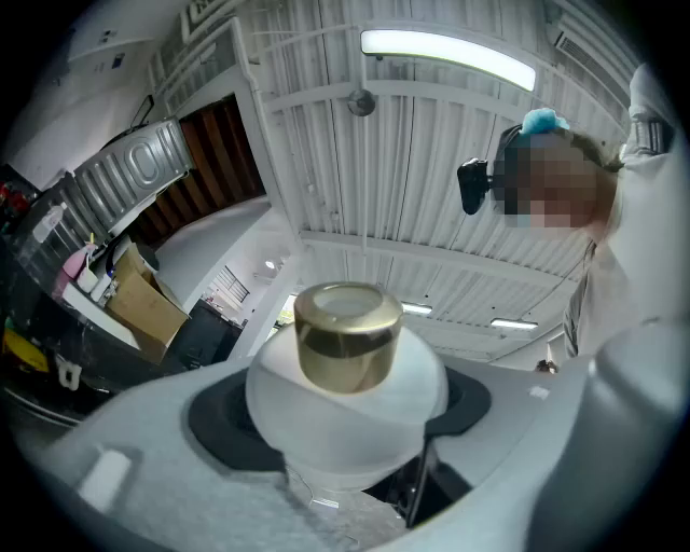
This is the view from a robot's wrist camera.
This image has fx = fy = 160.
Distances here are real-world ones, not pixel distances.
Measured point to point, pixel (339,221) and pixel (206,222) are 2.02m apart.
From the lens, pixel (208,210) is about 1.81m away.
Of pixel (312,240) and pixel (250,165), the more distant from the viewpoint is pixel (312,240).
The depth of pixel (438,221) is 1.73m.
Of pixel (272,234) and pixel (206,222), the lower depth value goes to pixel (206,222).
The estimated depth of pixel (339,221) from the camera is 2.17m.
